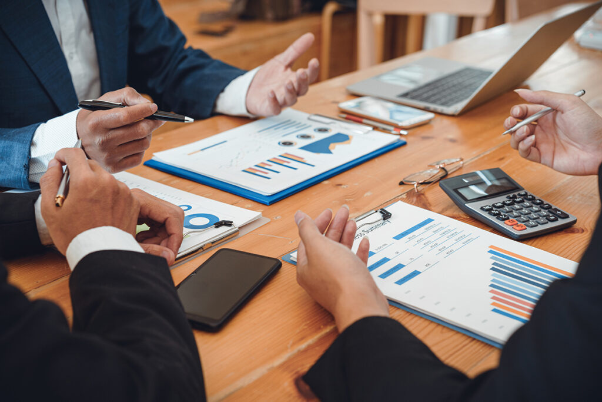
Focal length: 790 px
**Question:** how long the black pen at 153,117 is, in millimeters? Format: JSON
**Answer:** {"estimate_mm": 142}

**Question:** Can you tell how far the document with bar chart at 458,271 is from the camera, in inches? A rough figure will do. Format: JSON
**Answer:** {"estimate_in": 32}

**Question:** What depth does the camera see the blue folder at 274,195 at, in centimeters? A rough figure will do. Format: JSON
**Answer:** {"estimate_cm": 98}

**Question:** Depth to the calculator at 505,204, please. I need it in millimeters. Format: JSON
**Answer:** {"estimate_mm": 918}

